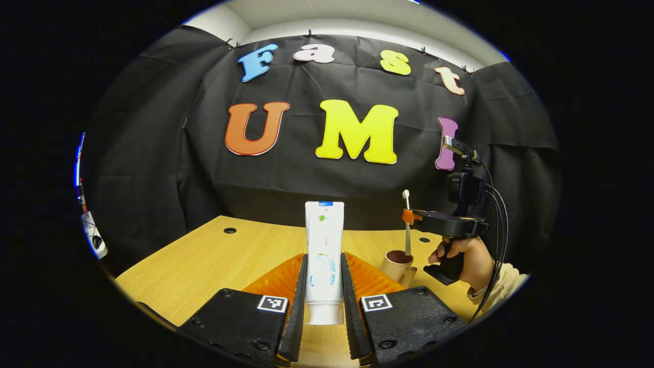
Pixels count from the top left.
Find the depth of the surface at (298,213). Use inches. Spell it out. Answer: Twenty-six inches
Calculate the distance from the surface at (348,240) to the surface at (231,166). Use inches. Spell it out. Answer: Twenty-three inches
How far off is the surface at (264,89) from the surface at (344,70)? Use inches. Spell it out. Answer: Fifteen inches
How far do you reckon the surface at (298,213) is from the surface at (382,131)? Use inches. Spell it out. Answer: Twenty-one inches
